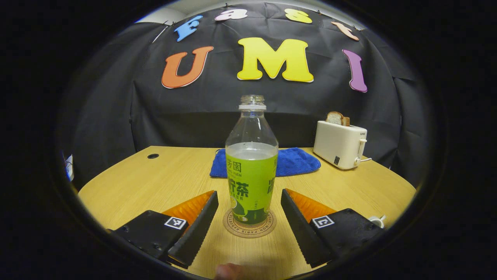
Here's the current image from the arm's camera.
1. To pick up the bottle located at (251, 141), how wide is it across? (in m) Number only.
0.050
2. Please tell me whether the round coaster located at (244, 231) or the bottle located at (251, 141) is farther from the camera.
round coaster
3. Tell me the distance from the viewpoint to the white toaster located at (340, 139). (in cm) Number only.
31.0
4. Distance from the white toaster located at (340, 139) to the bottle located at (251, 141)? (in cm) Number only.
34.9
